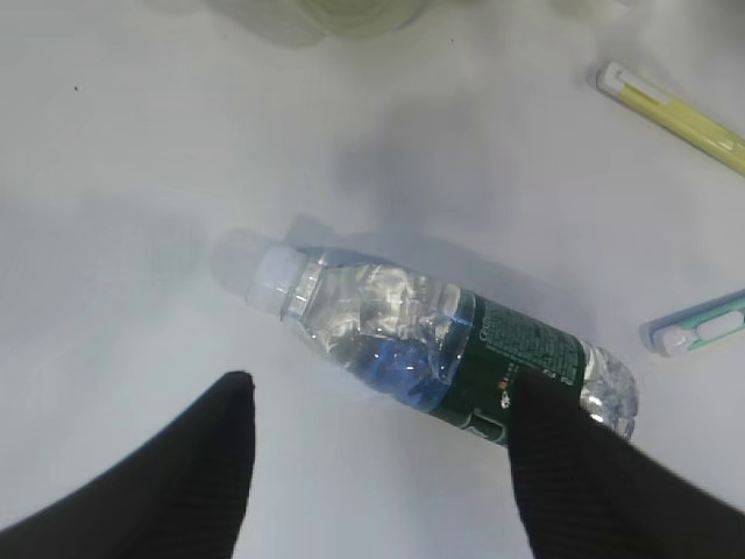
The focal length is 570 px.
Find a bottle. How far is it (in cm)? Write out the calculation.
Pixel: (435, 346)
Edges: (216, 254), (632, 430)
Size in pixels = sqrt((632 - 216)^2 + (430 - 254)^2) = 452 px
Physical size: about 21.1 cm
Depth = focal length * physical size / size in pixels = 570 * 21.1 / 452 = 26.6 cm
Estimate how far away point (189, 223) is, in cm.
29.1
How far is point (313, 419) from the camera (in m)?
0.29
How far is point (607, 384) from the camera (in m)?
0.25
